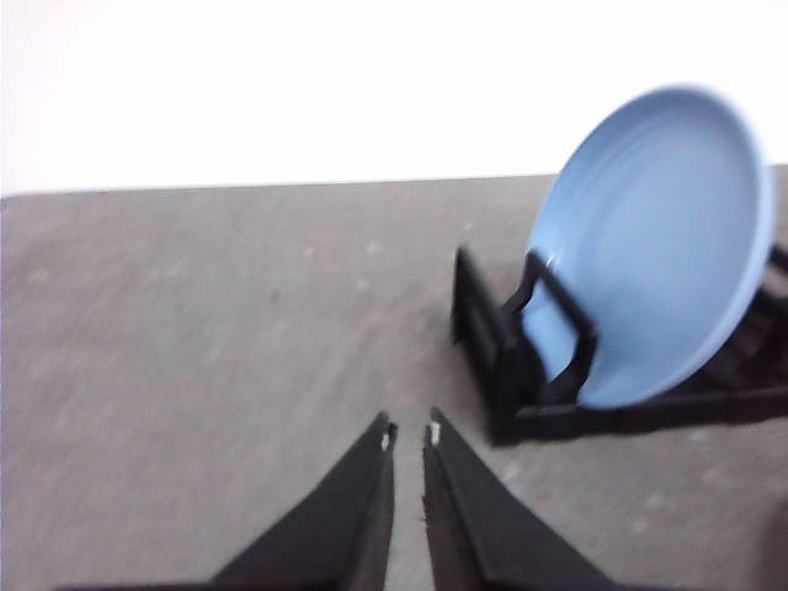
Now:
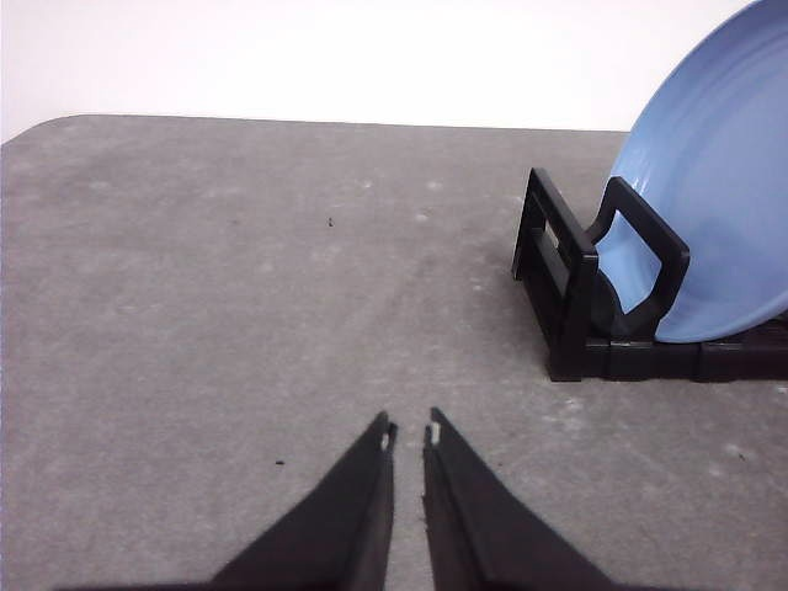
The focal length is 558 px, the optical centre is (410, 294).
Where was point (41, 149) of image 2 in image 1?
out of view
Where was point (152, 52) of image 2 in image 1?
[83, 130]
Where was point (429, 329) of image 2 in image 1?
[376, 405]
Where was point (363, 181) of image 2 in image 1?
[305, 249]
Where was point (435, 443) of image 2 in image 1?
on the gripper
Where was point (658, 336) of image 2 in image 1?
[579, 403]
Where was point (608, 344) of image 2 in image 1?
[537, 411]
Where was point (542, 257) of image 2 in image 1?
[473, 327]
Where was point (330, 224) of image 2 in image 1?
[275, 299]
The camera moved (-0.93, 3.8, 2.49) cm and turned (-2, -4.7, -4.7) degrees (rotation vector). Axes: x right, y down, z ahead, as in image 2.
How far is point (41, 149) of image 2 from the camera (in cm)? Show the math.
Same point in image 1: out of view, so can't triangulate
Depth: about 58.5 cm
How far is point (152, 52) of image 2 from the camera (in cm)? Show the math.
Same point in image 1: (83, 130)
Lens distortion: small
Without the rotation = (83, 130) rotated by (2, 4.7, 4.7) degrees = (153, 92)
Parallax in y = 92 - 52 = 40 px
Pixels from centre = 92 - 294 = -202 px
Depth = (focal length * move down - pixels from centre * move ahead) / parallax = (558 * 3.8 - (-202) * 2.49) / 40 = (2120.4 - (-502.98)) / 40 = 2623.38 / 40 = 65.6 cm
